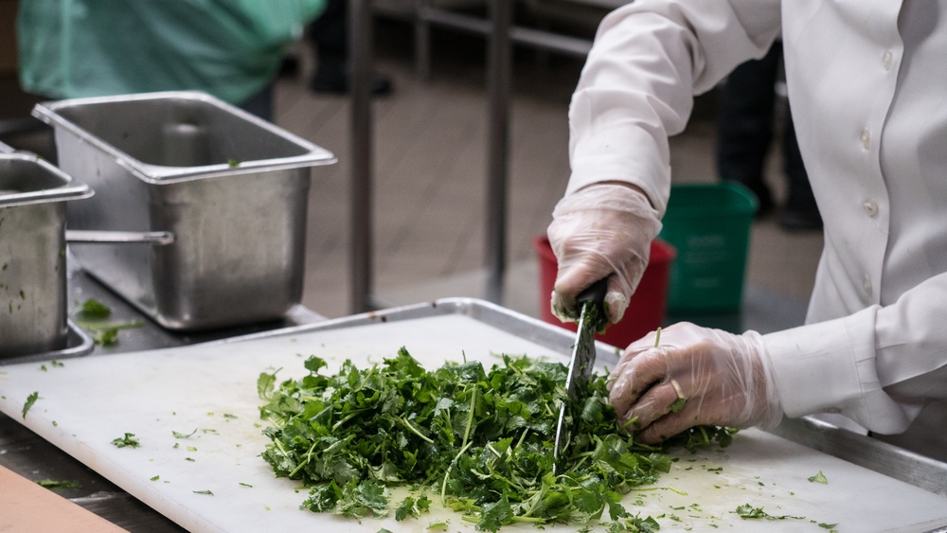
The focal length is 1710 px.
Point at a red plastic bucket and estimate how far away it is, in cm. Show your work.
Position in the image: (639, 302)
Edge pixels: (541, 285), (666, 300)
Span in the image = sqrt((666 - 541)**2 + (300 - 285)**2) = 126 px
Physical span ~ 16.4 cm
Distance from the camera = focal length * physical span / span in the image = 1710 * 16.4 / 126 = 222.6 cm
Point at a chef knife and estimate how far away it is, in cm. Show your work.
Position in the image: (579, 366)
Edge pixels: (556, 472), (599, 279)
Span in the image = sqrt((599 - 556)**2 + (472 - 279)**2) = 198 px
Physical span ~ 16.2 cm
Distance from the camera = focal length * physical span / span in the image = 1710 * 16.2 / 198 = 139.9 cm
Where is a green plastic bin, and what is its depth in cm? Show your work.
Position in the image: (708, 245)
Edge pixels: (702, 310), (714, 184)
Span in the image = sqrt((714 - 702)**2 + (310 - 184)**2) = 127 px
Physical span ~ 18.2 cm
Distance from the camera = focal length * physical span / span in the image = 1710 * 18.2 / 127 = 245.1 cm
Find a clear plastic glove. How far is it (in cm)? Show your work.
Position in the image: (694, 382)
Edge pixels: (611, 388), (772, 377)
Span in the image = sqrt((772 - 611)**2 + (388 - 377)**2) = 161 px
Physical span ~ 13.0 cm
Distance from the camera = focal length * physical span / span in the image = 1710 * 13.0 / 161 = 138.1 cm
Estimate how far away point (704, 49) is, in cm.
163.6
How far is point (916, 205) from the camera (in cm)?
146.3
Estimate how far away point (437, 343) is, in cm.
157.4
